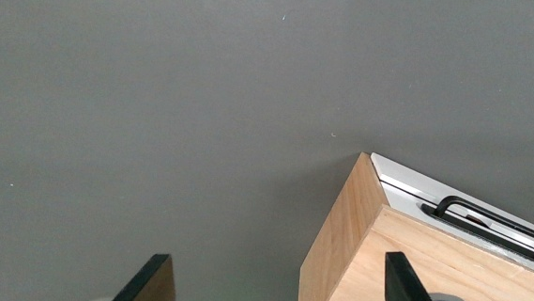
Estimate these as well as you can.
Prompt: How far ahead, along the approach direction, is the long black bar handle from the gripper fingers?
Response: The fingertips would draw level with the long black bar handle after a forward move of 31.0 cm.

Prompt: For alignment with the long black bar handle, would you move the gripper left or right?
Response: To center on the long black bar handle, the arm must translate right.

